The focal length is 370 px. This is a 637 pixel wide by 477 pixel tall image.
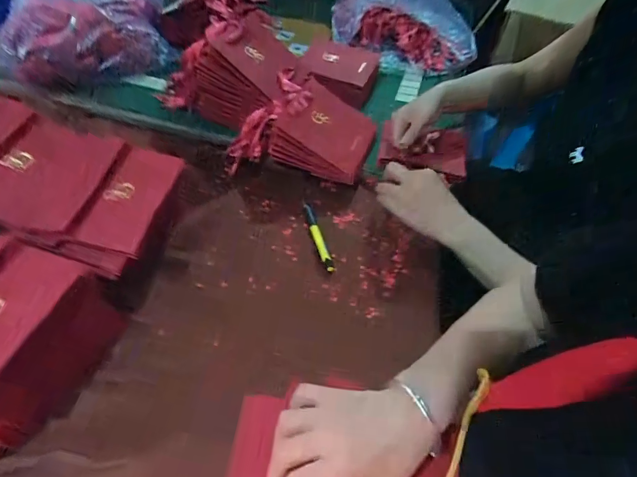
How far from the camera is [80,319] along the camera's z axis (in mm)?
374

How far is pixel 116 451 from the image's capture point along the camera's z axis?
33.6cm

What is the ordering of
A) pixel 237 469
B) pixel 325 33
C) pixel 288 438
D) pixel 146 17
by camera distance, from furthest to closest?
pixel 325 33 → pixel 146 17 → pixel 237 469 → pixel 288 438

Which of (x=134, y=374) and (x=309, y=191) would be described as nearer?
(x=134, y=374)

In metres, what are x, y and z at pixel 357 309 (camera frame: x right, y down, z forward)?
(0.047, 0.087, 0.447)

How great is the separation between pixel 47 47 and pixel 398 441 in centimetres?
79.1

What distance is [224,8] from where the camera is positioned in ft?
2.441

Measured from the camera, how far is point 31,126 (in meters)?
0.462

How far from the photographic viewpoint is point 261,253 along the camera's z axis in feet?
1.588

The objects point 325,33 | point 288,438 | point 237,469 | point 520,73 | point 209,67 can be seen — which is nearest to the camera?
point 288,438

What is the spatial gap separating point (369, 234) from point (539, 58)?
1.478 ft

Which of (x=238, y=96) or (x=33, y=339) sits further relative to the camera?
(x=238, y=96)

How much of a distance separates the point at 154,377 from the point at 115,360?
44 millimetres

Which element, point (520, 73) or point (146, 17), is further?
point (146, 17)

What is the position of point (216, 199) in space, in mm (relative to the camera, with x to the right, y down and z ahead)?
(-148, -56, 531)

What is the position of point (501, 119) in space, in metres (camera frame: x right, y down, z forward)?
(0.346, -0.226, 0.697)

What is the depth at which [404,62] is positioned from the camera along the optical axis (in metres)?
0.829

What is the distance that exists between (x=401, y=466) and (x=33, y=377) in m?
0.335

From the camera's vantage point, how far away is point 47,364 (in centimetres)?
35.1

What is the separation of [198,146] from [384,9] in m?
0.528

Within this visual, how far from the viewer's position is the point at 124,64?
0.687 m

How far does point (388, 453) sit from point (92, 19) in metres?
0.827

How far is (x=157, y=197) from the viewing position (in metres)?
0.431
